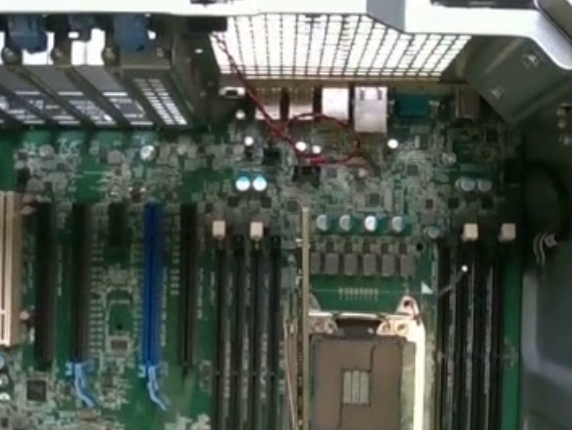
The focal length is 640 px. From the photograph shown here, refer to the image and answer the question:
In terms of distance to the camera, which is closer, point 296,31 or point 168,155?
point 296,31

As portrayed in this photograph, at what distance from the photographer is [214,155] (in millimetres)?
371

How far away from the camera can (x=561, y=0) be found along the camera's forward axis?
22.7cm

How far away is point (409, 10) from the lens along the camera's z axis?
0.774ft

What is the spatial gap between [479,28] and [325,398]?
214 millimetres

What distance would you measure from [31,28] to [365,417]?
0.260m

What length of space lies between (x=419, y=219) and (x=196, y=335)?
0.472 ft

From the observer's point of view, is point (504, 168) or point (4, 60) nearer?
point (4, 60)

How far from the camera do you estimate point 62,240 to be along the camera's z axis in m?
0.365

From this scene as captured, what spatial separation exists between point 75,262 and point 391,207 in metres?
0.185

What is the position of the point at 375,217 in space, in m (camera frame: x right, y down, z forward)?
(0.051, 0.002, 0.368)

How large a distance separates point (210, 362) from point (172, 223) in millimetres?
83

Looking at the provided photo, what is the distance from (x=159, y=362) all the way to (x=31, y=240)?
4.07 inches

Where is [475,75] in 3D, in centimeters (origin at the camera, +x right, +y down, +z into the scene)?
(9.0, -6.6, 31.5)

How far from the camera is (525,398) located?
1.157 feet

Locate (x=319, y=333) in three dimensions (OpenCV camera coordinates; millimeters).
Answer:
(19, 68, 359)

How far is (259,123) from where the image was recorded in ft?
1.218

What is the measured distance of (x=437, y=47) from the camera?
0.296 meters

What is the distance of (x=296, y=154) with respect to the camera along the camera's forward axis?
14.48 inches

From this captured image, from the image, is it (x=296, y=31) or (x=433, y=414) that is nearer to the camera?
(x=296, y=31)

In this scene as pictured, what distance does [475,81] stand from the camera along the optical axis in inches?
12.54
